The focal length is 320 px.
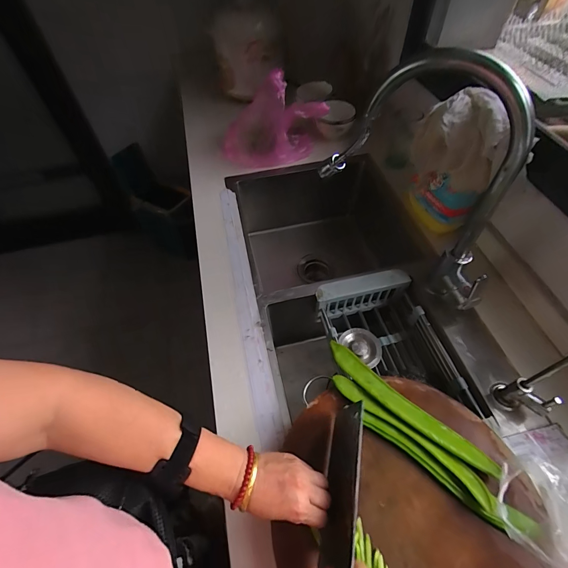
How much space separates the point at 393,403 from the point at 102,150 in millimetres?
1485

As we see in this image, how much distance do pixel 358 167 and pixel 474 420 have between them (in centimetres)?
66.8

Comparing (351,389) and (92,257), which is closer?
(351,389)

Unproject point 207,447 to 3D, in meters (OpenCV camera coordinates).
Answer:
(-0.082, 0.175, 0.344)

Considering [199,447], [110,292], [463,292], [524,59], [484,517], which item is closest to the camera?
[199,447]

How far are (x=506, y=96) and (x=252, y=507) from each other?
1.773 ft

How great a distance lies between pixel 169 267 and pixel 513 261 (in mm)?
1460

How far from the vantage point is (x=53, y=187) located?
153.8 cm

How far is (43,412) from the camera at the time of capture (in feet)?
0.835

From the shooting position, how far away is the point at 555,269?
1.849 ft

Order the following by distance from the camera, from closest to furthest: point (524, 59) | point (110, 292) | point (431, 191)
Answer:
point (431, 191), point (524, 59), point (110, 292)

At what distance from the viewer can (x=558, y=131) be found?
0.604 m

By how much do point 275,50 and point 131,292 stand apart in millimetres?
1258

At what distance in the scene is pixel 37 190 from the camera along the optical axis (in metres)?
1.546

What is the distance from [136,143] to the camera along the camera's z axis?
4.285 feet

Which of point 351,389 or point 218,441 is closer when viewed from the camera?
point 218,441

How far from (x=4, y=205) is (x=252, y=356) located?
171.3 centimetres

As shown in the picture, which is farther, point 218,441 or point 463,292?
point 463,292

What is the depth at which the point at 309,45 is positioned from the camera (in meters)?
1.028

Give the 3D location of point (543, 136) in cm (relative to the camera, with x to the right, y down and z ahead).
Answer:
(39.7, -22.6, 49.1)

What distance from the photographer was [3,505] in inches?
6.23

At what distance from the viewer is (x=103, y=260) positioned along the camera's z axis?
5.414 feet

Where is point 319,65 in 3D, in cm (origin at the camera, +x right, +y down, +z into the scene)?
(12.3, -76.9, 112.6)
